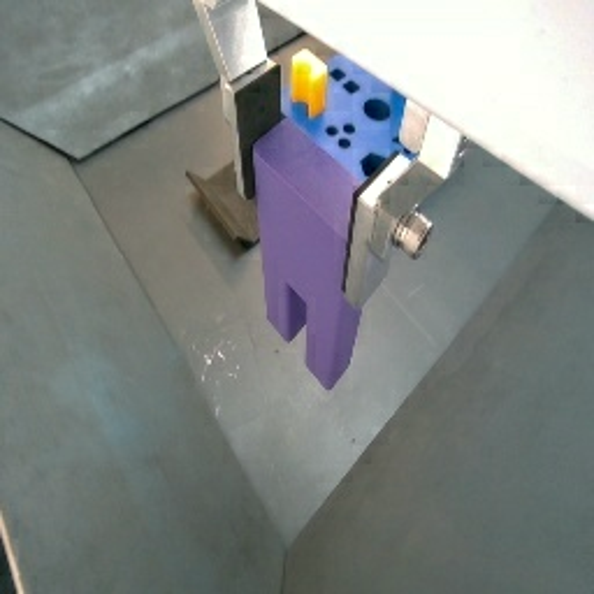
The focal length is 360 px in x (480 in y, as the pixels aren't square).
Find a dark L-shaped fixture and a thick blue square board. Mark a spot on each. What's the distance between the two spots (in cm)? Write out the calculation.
Dark L-shaped fixture: pixel (223, 200), depth ≈ 53.3 cm
Thick blue square board: pixel (365, 110), depth ≈ 57.7 cm
Difference across the image ≈ 24.8 cm
Depth difference = 57.7 − 53.3 = 4.4 cm
Total distance = √(difference across the image² + depth difference²) = √(24.8² + 4.4²) = 25.2 cm
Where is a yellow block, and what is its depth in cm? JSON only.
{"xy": [305, 84], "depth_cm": 54.2}
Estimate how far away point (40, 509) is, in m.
0.241
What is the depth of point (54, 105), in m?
0.548
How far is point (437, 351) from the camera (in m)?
0.444
